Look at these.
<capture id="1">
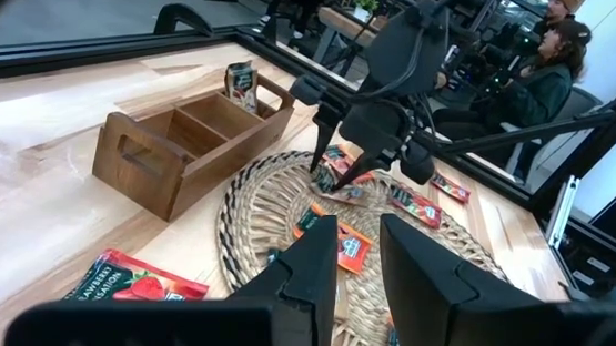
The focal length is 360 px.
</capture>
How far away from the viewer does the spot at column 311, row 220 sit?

0.37 meters

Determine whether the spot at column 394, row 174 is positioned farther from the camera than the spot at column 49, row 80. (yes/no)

Yes

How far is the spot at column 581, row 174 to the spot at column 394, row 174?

0.41 meters

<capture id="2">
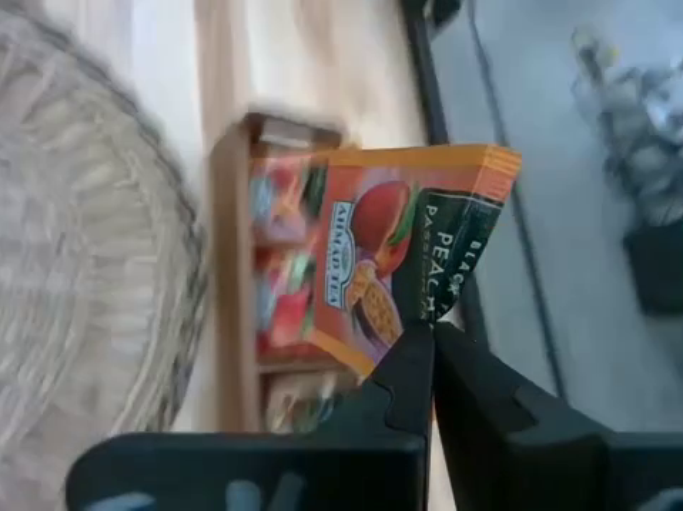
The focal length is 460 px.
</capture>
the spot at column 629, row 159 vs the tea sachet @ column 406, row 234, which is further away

The spot at column 629, row 159

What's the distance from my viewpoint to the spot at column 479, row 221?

0.11 meters

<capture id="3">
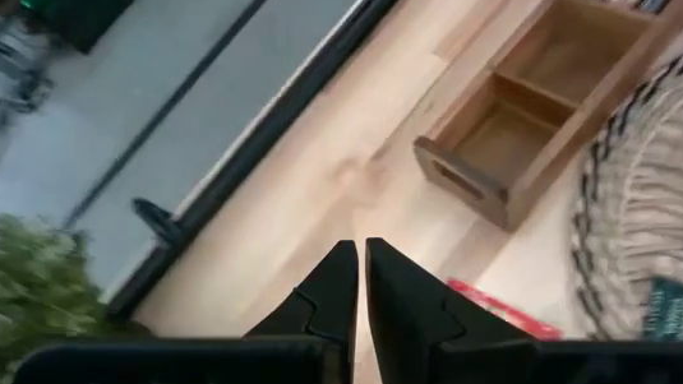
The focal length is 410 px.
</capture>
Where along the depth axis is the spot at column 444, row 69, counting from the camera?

0.37 meters

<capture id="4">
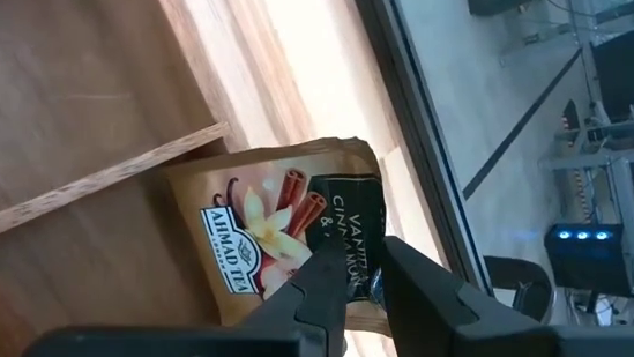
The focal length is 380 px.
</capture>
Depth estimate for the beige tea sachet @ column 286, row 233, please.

0.11 meters

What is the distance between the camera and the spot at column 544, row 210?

2.84 meters

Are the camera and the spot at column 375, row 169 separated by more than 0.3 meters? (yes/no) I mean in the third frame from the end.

No

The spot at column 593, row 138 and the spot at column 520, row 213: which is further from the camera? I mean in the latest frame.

The spot at column 593, row 138

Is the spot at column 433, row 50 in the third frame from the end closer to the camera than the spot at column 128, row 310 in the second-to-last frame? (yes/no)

No

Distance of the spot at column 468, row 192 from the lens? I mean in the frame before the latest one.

0.29 meters

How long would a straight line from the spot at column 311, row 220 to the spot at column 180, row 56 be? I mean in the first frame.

0.37 meters

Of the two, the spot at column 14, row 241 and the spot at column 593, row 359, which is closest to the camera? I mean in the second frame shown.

The spot at column 14, row 241

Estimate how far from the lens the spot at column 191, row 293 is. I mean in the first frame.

0.25 meters

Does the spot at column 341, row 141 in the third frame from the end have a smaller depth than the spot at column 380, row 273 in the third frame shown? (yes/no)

No

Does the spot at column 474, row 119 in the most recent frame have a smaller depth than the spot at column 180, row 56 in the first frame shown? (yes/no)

No

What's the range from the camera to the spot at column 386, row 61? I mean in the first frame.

0.31 meters

